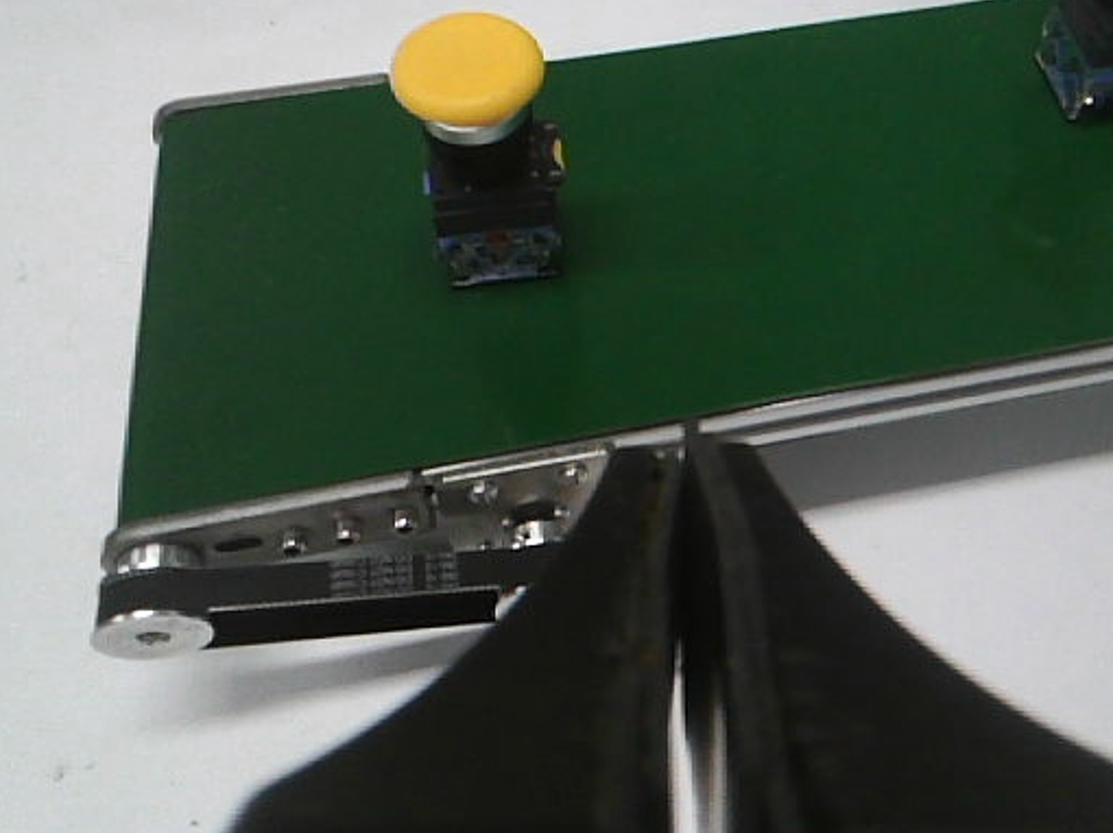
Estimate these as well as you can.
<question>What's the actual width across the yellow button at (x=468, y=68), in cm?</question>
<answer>3.6</answer>
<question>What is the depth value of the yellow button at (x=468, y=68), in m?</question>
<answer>0.257</answer>
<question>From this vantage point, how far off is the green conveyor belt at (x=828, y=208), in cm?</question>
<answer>33.6</answer>
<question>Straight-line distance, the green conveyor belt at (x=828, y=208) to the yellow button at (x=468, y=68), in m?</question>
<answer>0.129</answer>
